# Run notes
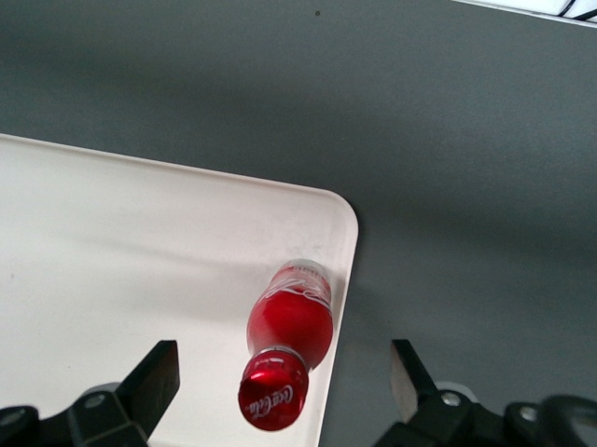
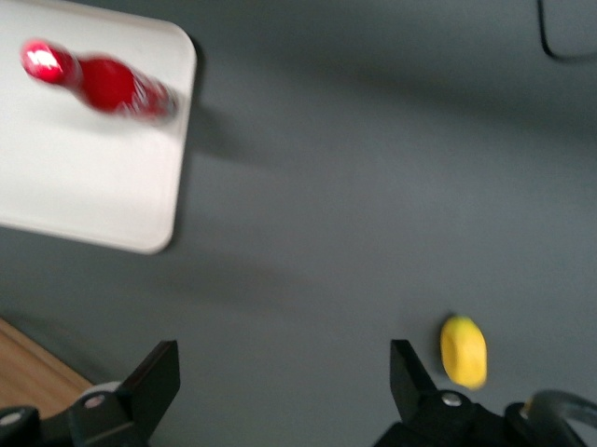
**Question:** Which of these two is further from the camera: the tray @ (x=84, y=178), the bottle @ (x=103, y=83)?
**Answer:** the tray

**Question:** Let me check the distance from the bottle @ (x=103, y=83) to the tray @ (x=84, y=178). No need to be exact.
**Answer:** about 19 cm

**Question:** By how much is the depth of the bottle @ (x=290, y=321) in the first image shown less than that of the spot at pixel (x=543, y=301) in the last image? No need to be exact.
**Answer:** 26 cm

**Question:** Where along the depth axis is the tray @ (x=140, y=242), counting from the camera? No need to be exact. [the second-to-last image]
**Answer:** about 33 cm

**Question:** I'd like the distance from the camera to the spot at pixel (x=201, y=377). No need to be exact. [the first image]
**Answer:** about 33 cm

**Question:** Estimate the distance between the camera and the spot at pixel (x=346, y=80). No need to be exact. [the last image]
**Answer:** about 41 cm

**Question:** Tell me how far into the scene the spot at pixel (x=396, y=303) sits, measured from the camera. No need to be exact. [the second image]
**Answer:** about 46 cm

